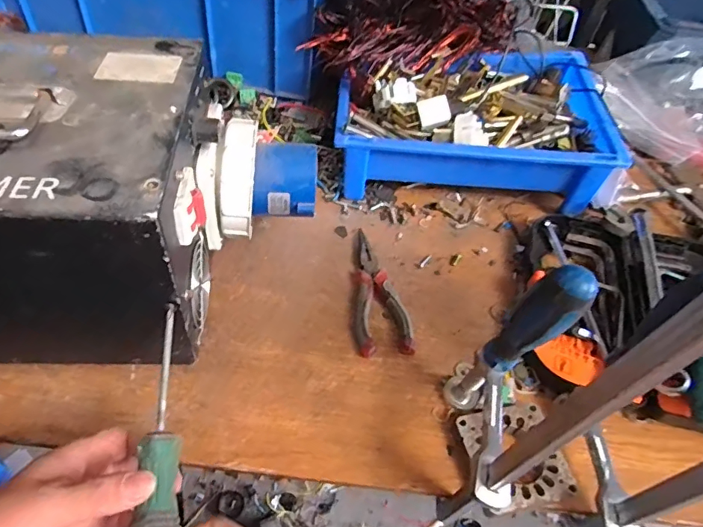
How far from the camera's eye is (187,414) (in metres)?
0.389

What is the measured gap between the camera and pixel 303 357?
441 millimetres

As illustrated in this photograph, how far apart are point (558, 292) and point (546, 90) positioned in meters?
0.397

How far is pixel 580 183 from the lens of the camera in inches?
21.61

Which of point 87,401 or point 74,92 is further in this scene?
point 87,401

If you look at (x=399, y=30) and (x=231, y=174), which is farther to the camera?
(x=399, y=30)

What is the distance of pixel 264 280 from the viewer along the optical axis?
49.2 centimetres

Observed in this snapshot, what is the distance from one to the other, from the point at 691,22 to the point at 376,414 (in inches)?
30.47

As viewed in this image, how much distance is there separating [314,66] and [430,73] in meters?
0.155

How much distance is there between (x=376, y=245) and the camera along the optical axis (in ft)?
1.761

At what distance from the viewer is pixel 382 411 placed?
1.365 ft

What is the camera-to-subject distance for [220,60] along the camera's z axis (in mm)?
652

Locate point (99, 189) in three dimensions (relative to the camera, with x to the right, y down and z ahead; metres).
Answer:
(-0.147, -0.043, 0.267)

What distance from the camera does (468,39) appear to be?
60.8 cm

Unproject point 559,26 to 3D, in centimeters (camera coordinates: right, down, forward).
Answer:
(50.0, -57.5, 120.4)

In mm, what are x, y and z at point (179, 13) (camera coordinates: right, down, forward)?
(-231, -337, 622)

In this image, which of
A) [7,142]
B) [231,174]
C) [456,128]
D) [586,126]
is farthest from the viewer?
[586,126]

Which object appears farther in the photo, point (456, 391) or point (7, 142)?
point (456, 391)

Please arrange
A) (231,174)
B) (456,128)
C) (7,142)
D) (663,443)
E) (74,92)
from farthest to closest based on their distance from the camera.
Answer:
(456,128)
(663,443)
(231,174)
(74,92)
(7,142)

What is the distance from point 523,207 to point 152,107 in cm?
44.5

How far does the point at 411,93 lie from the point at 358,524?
867mm

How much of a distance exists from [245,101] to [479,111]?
1.034 feet

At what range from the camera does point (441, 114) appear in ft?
1.717
